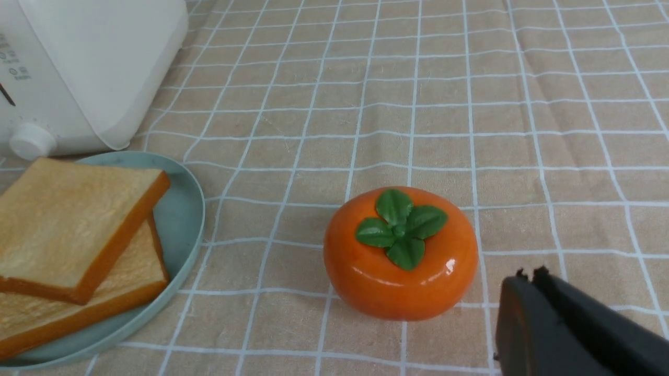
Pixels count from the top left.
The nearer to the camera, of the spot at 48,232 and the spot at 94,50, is the spot at 48,232.
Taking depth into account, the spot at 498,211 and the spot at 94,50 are 0.327 metres apart.
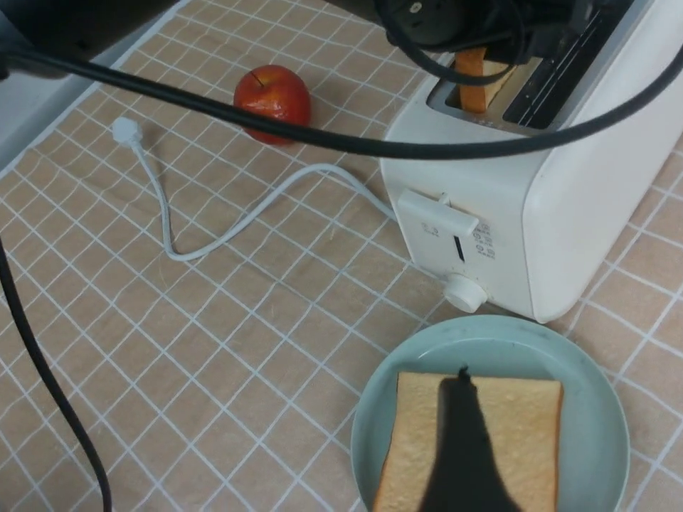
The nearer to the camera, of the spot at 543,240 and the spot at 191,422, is the spot at 543,240.
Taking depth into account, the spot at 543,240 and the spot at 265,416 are 0.272 metres apart.
